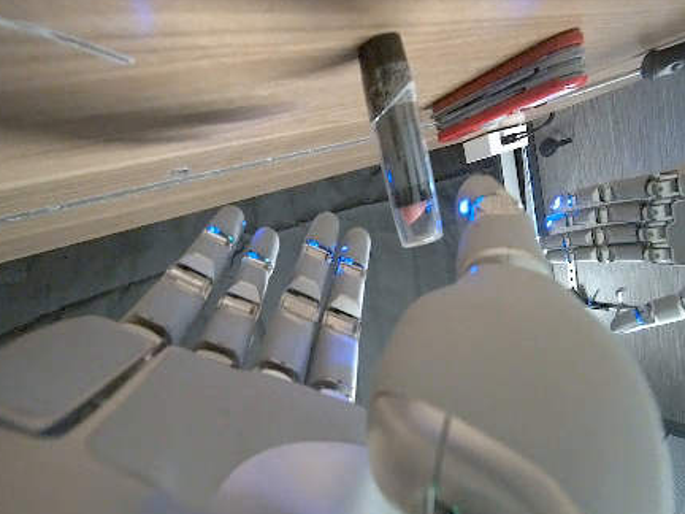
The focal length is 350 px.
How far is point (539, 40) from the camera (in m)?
0.21
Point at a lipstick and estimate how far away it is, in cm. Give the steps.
Pixel: (403, 138)
Edges: (379, 144), (423, 135)
Span in the image = √((423 - 379)² + (144 - 135)²) = 45 px
Actual span ≈ 1.8 cm
Depth = focal length · actual span / span in the image = 350 · 1.8 / 45 = 14.0 cm
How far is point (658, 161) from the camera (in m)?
1.49
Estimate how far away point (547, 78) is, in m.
0.21
